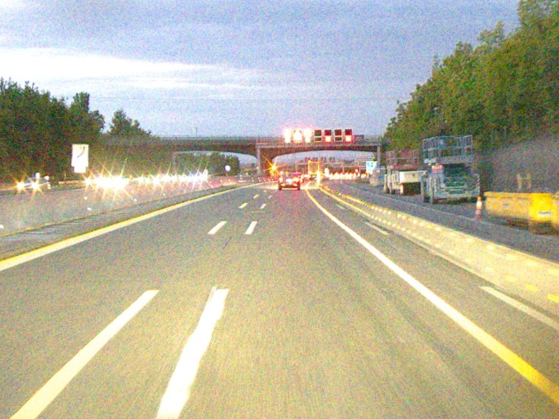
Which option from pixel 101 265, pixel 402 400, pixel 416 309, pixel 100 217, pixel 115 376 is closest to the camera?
pixel 402 400

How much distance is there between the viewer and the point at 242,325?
10.2m

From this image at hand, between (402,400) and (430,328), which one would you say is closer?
(402,400)

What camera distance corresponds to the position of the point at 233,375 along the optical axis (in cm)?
767

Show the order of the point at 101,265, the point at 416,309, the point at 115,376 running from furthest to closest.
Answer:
the point at 101,265, the point at 416,309, the point at 115,376

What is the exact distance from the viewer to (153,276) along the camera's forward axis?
48.6 ft

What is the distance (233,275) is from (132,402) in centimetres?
823

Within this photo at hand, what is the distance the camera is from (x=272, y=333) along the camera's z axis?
31.6 ft

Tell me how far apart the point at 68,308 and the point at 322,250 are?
8973mm

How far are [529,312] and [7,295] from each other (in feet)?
20.0

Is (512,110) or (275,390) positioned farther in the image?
(512,110)

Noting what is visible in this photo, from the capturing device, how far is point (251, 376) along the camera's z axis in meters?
7.68

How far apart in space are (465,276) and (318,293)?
9.34ft

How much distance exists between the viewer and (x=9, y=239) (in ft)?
69.8

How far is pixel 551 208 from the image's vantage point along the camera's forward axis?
1013 inches

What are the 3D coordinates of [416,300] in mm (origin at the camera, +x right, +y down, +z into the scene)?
(1625, 1033, 12152)

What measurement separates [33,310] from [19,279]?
3.19 m

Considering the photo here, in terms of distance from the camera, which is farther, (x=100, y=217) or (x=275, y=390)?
(x=100, y=217)

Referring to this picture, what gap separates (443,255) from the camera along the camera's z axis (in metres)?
18.8

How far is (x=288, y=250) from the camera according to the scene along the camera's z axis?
1962 cm

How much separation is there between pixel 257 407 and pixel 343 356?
198 cm

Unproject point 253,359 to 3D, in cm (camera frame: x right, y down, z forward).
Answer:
(-21, 116, 841)

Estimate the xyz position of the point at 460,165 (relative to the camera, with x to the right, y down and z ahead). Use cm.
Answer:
(891, -208, 5038)
